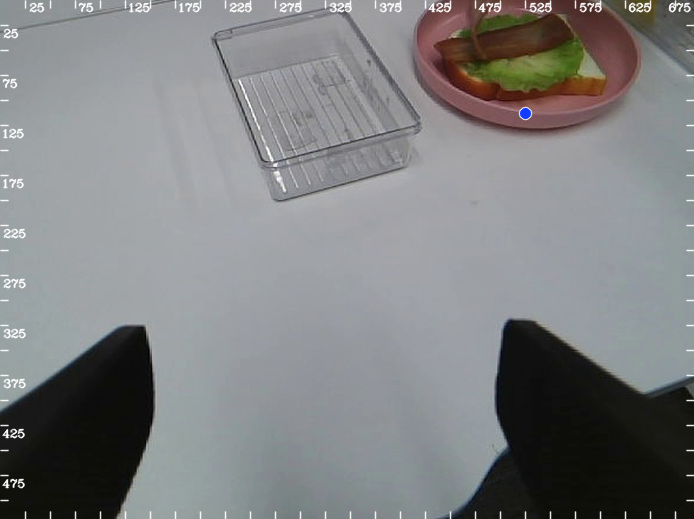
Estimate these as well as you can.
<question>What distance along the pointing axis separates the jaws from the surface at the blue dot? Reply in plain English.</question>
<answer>The surface at the blue dot: 0.390 m.</answer>
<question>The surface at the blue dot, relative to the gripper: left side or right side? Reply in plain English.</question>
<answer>Confirmed: right.</answer>
